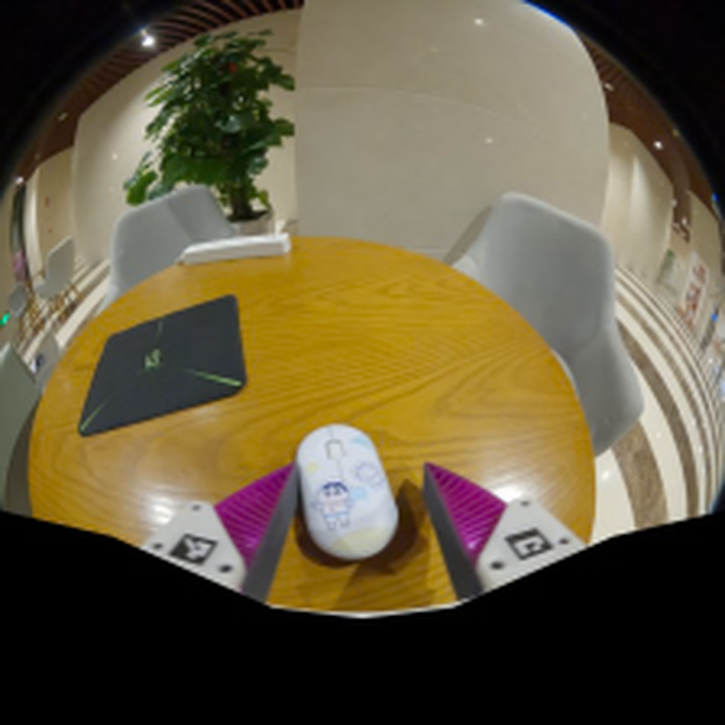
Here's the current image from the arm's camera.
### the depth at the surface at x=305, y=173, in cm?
77.0 cm

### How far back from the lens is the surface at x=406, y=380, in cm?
27.5 cm

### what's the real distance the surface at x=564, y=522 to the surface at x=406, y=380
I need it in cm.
20.8 cm

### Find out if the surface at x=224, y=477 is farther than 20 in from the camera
no

